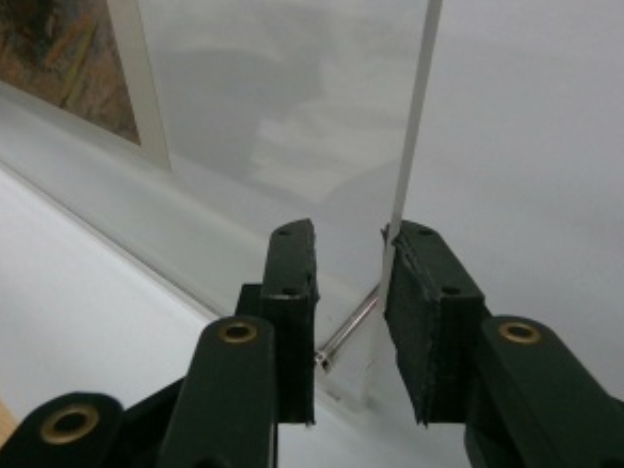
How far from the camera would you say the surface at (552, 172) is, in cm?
About 18.0 cm

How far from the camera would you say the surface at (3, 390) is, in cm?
About 17.3 cm

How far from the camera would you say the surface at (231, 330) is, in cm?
About 7.2 cm

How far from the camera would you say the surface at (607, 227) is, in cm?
About 16.2 cm

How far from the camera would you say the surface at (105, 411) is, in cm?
About 5.9 cm

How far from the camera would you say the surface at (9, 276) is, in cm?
About 20.5 cm

